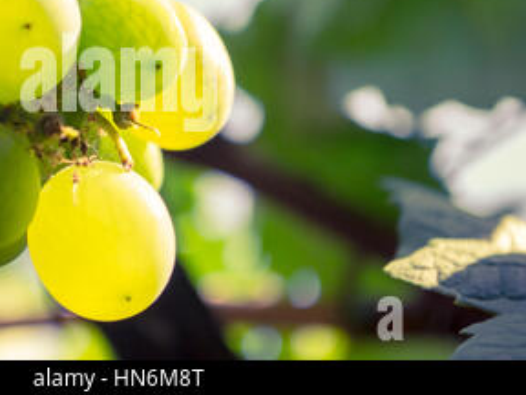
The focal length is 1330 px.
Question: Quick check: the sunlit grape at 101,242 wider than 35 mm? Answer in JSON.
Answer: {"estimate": false}

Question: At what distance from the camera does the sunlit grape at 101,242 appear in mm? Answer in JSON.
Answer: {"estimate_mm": 146}

